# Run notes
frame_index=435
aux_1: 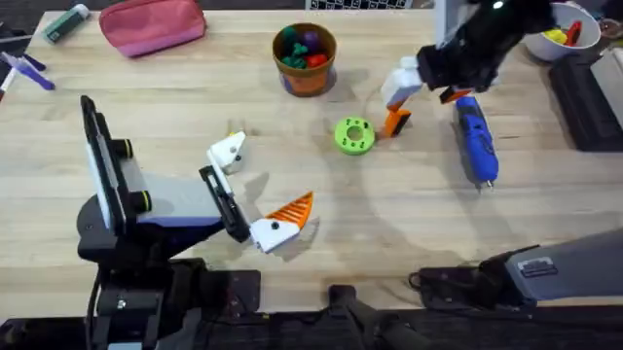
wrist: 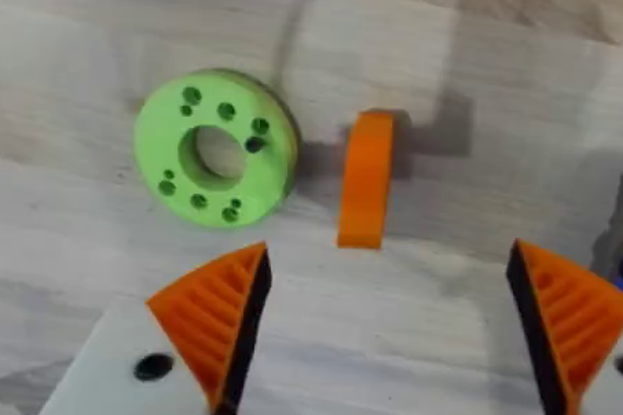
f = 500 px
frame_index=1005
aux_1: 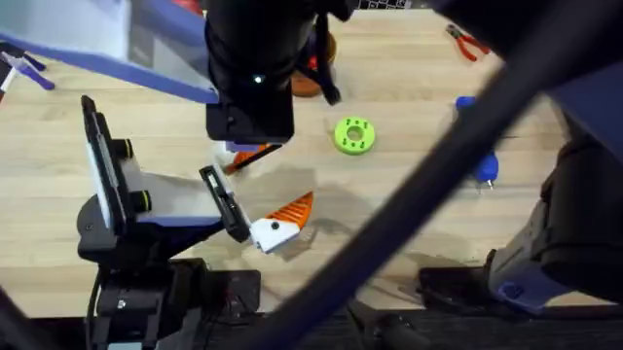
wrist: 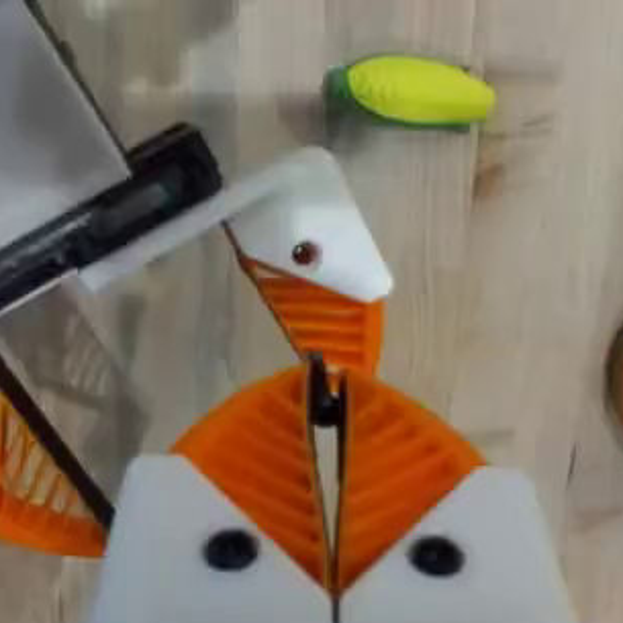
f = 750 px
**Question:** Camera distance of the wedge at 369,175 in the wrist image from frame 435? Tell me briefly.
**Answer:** Maybe 23.0 centimetres.

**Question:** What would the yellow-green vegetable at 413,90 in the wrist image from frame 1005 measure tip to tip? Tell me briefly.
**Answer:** Estimated 9.2 centimetres.

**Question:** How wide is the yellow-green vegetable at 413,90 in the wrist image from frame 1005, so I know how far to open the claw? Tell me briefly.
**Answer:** I'd say 3.7 centimetres.

